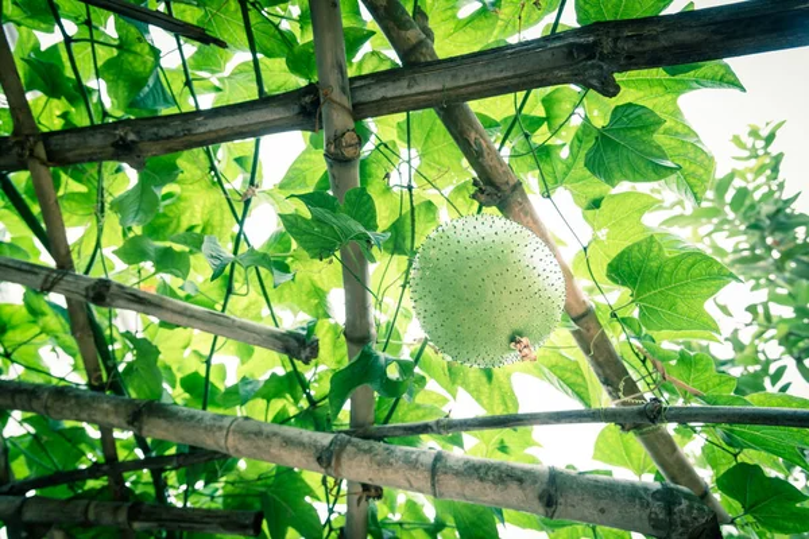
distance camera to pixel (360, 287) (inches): 24.0
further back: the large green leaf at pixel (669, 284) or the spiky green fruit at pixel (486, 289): large green leaf
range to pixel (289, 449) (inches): 25.7
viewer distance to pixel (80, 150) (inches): 25.5
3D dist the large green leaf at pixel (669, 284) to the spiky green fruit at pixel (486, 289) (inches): 7.9
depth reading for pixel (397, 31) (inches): 23.3
